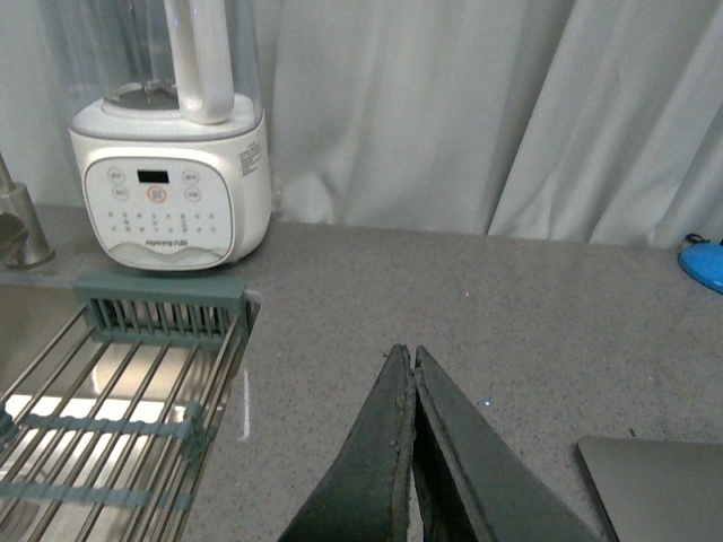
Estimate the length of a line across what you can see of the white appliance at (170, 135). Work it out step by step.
Actual size ≈ 19.5 cm
Opposite edges: (71, 135), (264, 135)
Size in pixels = 264 − 71 = 193 px
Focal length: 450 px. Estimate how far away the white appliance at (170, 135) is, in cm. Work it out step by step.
Distance = focal length × actual size / size in pixels = 450 × 19.5 / 193 = 45.5 cm
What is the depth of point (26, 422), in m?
0.43
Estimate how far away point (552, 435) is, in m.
0.39
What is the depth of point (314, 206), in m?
0.70
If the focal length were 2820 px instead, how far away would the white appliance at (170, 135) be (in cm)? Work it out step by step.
Distance = focal length × actual size / size in pixels = 2820 × 19.5 / 193 = 284.9 cm
